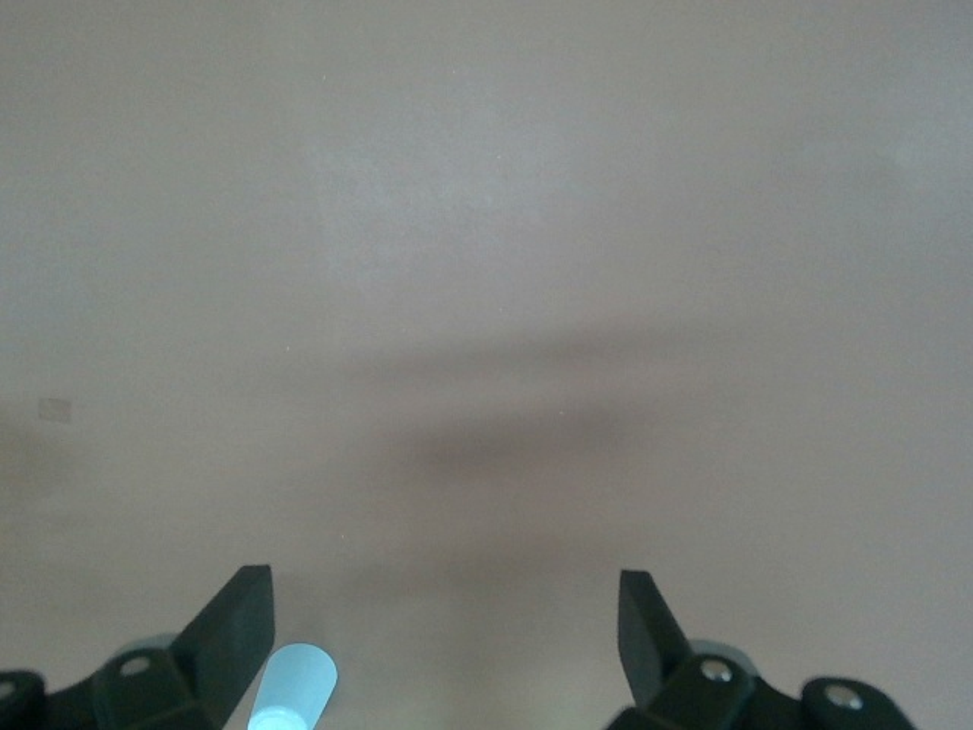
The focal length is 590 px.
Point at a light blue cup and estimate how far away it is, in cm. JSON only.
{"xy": [298, 680], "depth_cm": 57.2}
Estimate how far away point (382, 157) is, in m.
0.533
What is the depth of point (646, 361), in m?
0.575
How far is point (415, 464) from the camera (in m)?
0.587
